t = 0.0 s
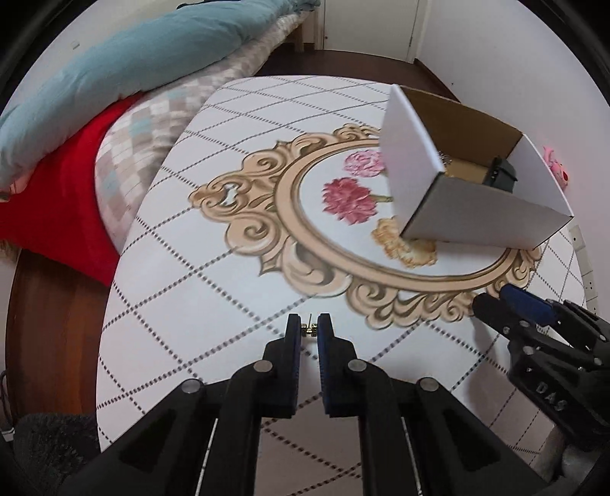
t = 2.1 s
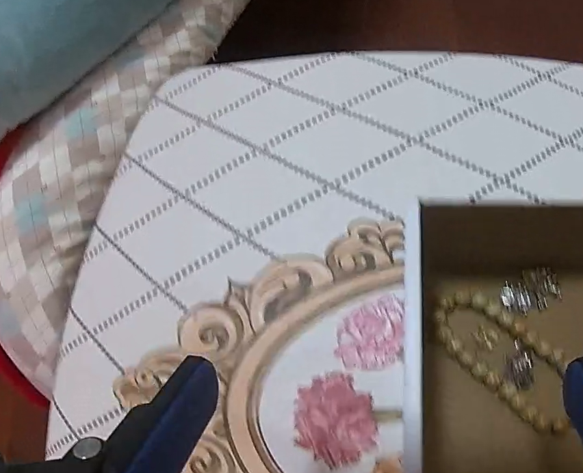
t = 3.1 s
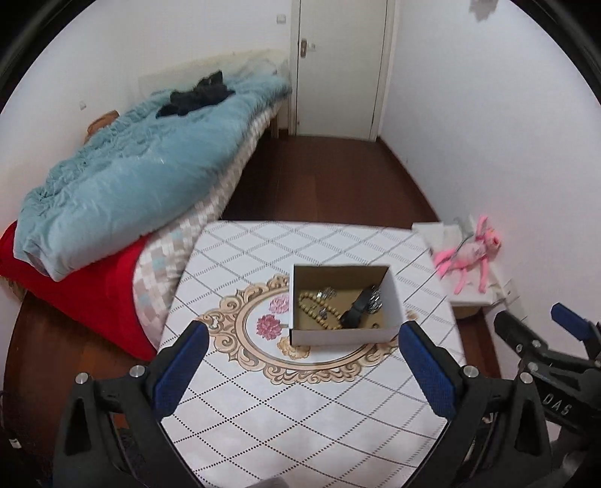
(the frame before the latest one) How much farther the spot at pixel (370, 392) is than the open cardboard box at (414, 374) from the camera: 6.7 cm.
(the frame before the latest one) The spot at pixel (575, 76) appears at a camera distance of 25.7 cm.
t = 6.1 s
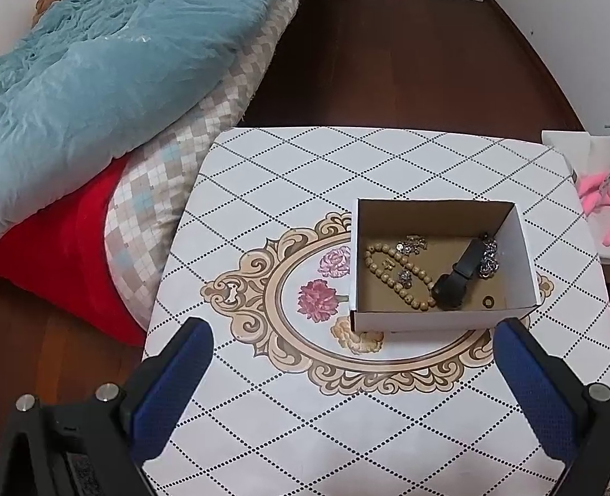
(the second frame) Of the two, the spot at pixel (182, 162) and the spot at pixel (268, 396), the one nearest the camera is the spot at pixel (268, 396).
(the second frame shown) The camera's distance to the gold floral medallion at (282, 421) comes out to 20.3 cm.
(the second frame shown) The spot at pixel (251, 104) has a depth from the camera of 31.4 cm.
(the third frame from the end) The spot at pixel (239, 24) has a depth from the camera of 114.9 cm.
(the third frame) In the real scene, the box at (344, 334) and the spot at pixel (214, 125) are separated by 77.1 cm, point to point.
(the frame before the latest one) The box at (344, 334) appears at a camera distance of 32.4 cm.
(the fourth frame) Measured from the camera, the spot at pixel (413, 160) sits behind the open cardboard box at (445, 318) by 15.5 cm.
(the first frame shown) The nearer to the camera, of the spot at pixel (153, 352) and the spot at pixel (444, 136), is the spot at pixel (153, 352).
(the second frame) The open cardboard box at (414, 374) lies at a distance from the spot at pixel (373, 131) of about 18.5 cm.
